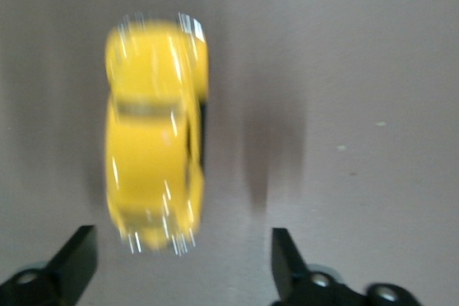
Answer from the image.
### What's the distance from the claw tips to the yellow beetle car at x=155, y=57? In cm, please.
I estimate 9.5 centimetres.

